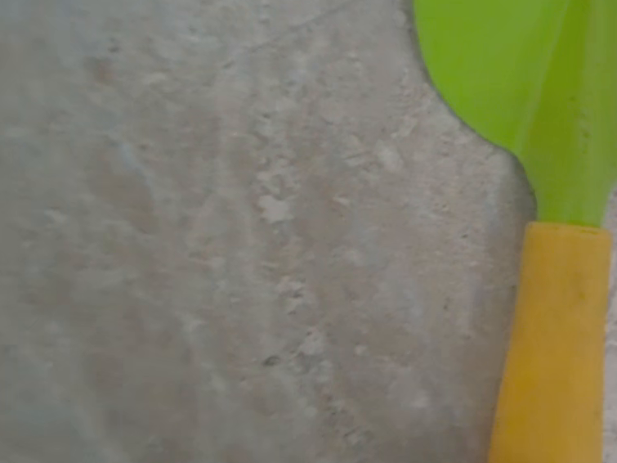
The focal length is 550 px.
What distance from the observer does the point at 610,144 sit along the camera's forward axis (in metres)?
0.10

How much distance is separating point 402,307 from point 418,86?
40mm

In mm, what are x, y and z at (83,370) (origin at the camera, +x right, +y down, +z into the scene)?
(-35, 22, 104)

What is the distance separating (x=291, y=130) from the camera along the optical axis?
10.3 cm

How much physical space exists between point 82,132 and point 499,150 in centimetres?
7.4

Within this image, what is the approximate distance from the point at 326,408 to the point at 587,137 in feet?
0.23

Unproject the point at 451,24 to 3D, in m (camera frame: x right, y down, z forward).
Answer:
(0.027, -0.036, 0.099)

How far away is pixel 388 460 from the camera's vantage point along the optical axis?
4.26 inches

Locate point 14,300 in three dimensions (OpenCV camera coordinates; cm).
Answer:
(-4.5, 1.0, 10.3)

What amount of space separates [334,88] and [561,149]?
4.4 cm

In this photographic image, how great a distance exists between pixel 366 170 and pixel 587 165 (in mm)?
42

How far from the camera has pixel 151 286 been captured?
10.4 centimetres

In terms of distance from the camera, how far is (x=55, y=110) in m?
0.10

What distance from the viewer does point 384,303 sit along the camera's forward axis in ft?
0.35

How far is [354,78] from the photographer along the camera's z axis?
10.2 cm

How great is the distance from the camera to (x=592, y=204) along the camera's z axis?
0.308 ft

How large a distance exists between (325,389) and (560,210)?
0.05 m

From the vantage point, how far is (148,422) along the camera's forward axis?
0.345 ft
